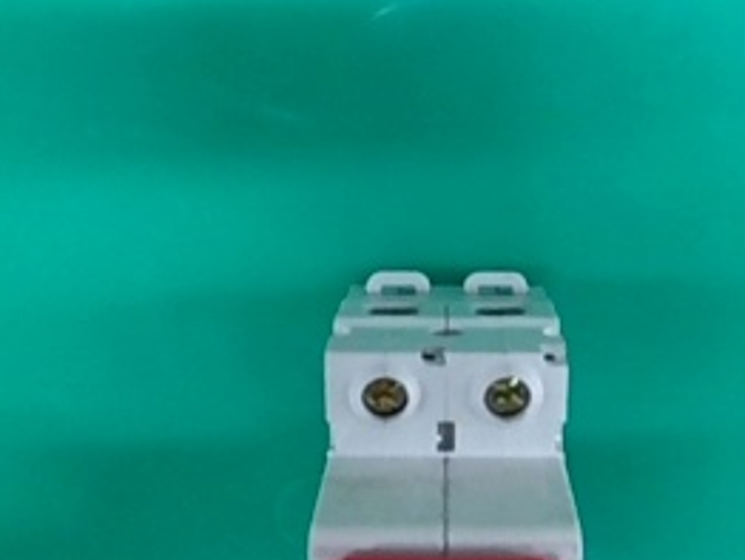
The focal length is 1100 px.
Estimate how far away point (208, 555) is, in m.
0.21
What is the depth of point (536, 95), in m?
0.19
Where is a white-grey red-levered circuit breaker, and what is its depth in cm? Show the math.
Position in the image: (442, 550)
Opposite edges: (311, 547), (581, 547)
Apparent span = 581 - 311 = 270 px
Actual span ≈ 3.5 cm
Depth = focal length · actual span / apparent span = 1100 · 3.5 / 270 = 14.3 cm
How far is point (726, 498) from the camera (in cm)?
21.1
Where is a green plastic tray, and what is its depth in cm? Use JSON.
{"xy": [1, 95], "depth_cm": 19.3}
